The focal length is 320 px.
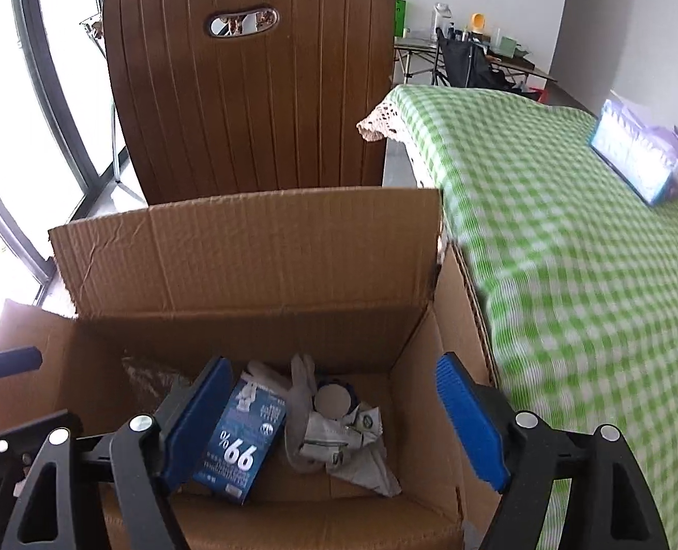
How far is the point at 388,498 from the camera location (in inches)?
10.46

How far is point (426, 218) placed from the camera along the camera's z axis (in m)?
0.191

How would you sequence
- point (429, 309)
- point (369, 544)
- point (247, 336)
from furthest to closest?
point (247, 336)
point (429, 309)
point (369, 544)

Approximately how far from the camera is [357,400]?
338 mm

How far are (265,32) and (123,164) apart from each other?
72.00 inches

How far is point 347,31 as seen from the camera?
1.001 ft

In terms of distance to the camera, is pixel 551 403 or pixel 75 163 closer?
pixel 551 403

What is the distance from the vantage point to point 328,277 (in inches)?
8.17

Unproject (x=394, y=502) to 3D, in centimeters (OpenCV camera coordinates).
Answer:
(5.3, 21.4, 24.0)

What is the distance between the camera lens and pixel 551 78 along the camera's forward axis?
4.721ft

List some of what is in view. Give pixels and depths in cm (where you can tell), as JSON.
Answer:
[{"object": "blue round lid", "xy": [334, 397], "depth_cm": 33.7}, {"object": "open cardboard box", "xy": [244, 260], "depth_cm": 19.9}, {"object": "brown plastic chair", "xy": [254, 70], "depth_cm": 33.4}, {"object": "tissue pack", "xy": [642, 163]}, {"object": "green checked cloth", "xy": [586, 260], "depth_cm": 13.9}]

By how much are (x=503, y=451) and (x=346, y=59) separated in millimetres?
410

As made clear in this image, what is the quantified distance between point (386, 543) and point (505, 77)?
5.443 ft

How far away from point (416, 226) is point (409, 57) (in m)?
1.897

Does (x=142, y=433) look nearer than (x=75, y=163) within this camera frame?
Yes

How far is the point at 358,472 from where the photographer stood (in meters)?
0.298

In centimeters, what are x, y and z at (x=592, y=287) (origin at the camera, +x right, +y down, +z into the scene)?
(13.3, 0.7, 12.9)

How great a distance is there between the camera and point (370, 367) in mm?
339
